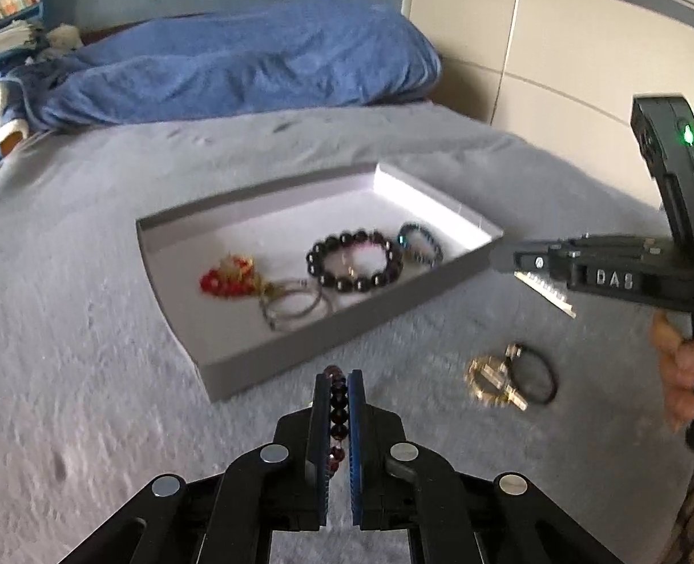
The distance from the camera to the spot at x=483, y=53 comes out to 136.5 centimetres.
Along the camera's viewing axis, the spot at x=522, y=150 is 74.6 centimetres out.
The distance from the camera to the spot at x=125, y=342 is 21.3 centimetres.
